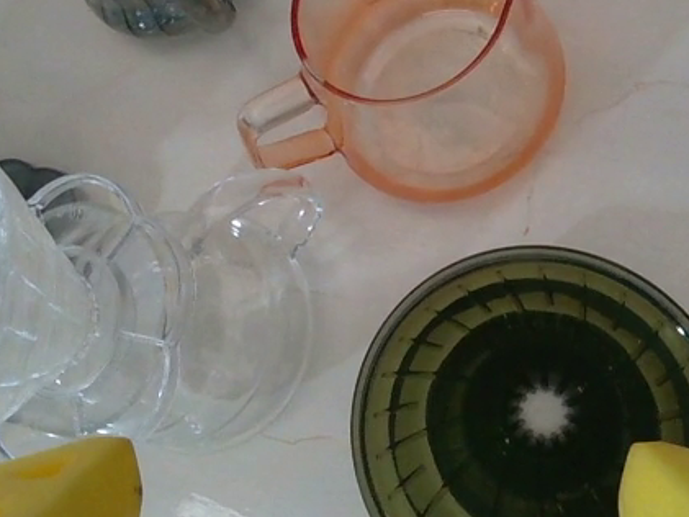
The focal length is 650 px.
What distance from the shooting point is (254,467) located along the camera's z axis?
0.947 ft

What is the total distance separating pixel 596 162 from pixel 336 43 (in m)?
0.123

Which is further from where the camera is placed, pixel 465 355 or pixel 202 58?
pixel 202 58

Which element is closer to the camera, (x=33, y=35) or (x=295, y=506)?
(x=295, y=506)

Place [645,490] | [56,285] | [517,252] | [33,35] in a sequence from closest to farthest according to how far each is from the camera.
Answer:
[645,490]
[56,285]
[517,252]
[33,35]

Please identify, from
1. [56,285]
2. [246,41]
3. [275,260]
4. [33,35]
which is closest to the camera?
[56,285]

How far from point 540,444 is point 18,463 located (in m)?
0.203

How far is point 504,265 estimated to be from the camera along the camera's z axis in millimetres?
188

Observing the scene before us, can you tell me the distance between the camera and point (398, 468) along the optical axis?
0.649 ft

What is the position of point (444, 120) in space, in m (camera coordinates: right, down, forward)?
(0.045, -0.062, 0.285)

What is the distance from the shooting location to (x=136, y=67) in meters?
0.347

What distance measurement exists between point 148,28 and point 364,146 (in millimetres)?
133

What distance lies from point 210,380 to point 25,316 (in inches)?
6.57

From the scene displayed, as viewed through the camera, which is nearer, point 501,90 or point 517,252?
point 517,252

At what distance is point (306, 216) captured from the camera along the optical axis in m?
0.296

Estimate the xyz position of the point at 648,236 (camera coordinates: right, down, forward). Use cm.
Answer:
(12.1, -0.9, 24.9)

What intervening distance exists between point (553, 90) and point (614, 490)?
0.160 metres

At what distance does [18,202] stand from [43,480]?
82 mm

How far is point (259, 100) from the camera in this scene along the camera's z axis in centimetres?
23.3

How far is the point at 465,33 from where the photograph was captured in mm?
288

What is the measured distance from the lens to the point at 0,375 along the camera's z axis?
0.136 meters

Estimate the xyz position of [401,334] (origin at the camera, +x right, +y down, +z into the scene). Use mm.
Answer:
(18, 23, 197)

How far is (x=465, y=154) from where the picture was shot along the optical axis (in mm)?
279
